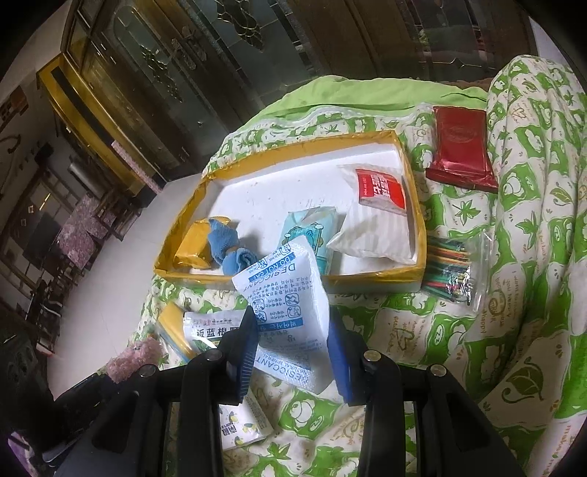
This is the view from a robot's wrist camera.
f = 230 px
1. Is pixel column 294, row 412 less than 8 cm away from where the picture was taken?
Nope
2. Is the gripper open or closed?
It is partly open, with a white packet between its fingers.
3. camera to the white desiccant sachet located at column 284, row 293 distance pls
~11.3 cm
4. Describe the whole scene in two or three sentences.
A shallow white box with a yellowish rim sits on a cloth with a green leafy pattern, holding a few packets and a blue item. More packets lie around it, including a dark red one to the right, and a dark gripper is at a white packet with blue print in front of it. Behind are a pale floor and dark-framed glass doors or panels.
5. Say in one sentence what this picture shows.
A dark gripper reaches over small packets lying in and around a white box with a yellow rim, all on a green and white leafy-patterned cloth.
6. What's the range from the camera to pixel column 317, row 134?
~30.9 cm
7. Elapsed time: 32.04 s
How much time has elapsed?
32.04 s
